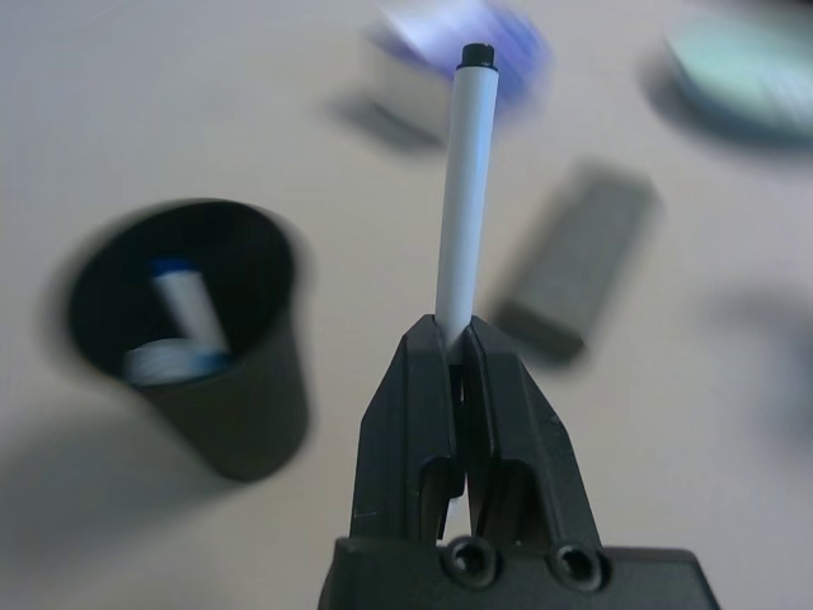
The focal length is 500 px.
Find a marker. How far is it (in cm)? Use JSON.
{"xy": [460, 189], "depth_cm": 11.4}
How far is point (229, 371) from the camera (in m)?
0.166
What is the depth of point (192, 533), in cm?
24.3
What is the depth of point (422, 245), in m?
0.372
